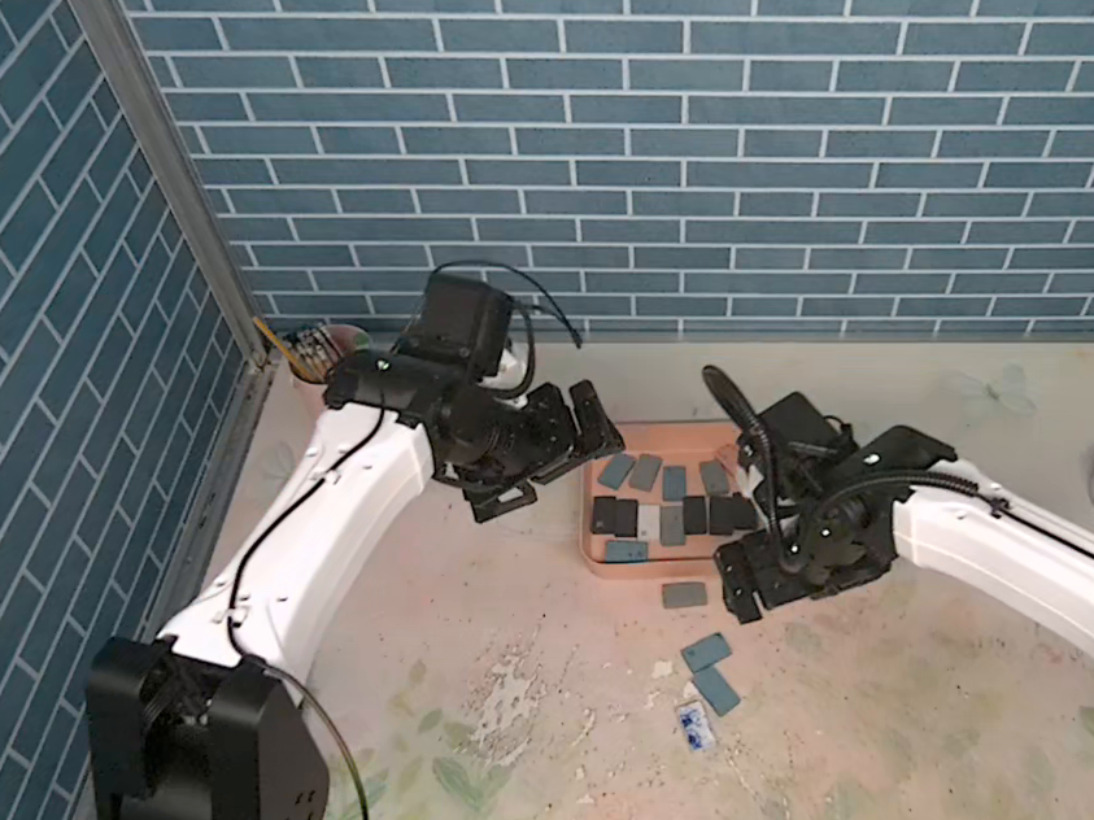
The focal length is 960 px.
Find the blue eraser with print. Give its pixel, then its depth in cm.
(704, 654), 95.5 cm
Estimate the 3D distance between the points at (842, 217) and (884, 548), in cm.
59.4
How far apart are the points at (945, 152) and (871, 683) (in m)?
0.580
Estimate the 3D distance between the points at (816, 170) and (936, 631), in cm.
51.9
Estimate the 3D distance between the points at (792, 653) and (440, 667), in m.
0.352
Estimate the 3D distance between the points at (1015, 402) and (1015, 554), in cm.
66.9
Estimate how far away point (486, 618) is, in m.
0.979
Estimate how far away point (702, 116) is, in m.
1.025
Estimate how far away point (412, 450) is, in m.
0.568
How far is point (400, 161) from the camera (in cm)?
106.7
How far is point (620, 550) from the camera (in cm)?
102.9
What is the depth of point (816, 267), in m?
1.187
